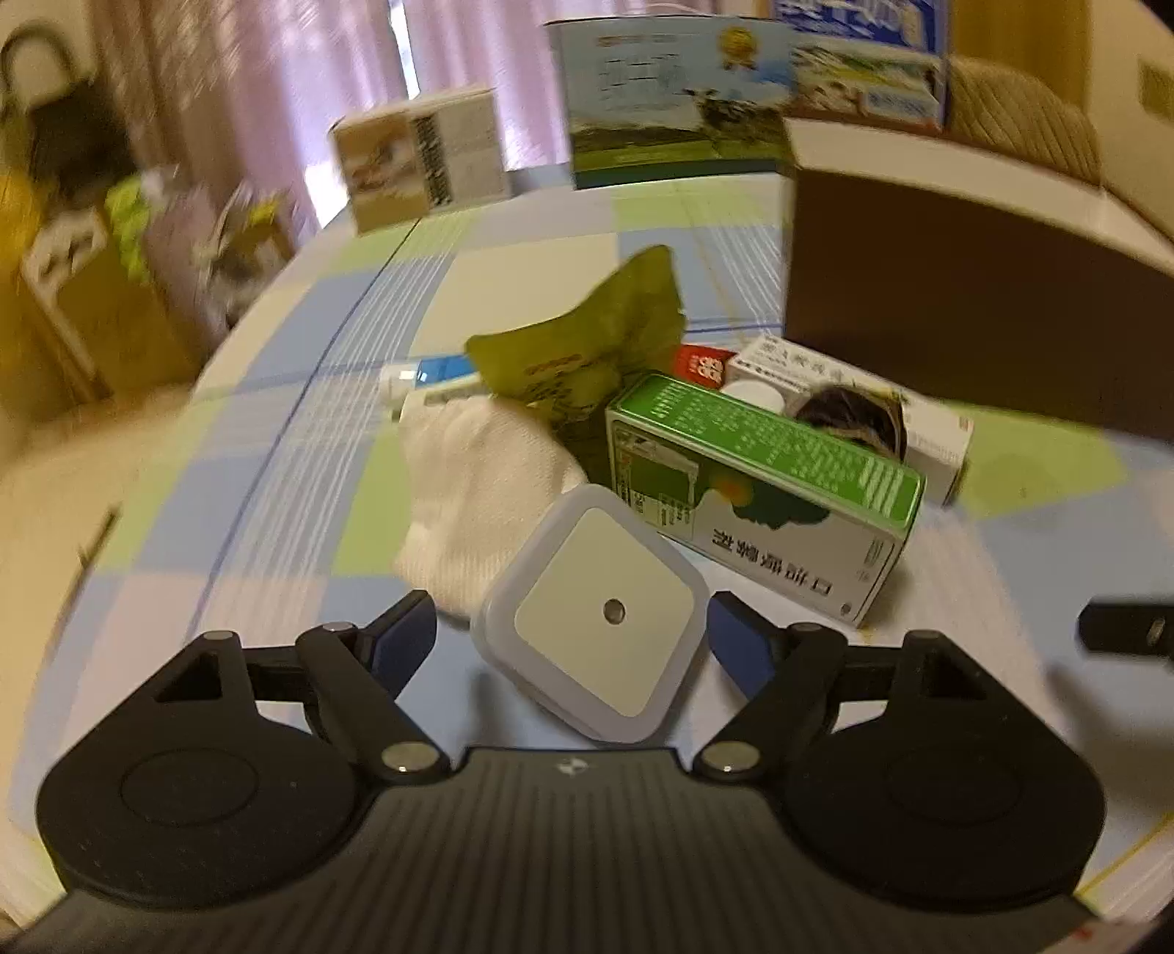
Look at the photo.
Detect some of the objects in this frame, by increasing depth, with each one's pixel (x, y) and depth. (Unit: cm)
green milk carton box: [818, 519]; 16.0 cm
white cloth: [483, 472]; 19.2 cm
green plastic wrapper: [566, 368]; 19.4 cm
blue box: [645, 97]; 48.9 cm
purple curtain: [502, 45]; 113.7 cm

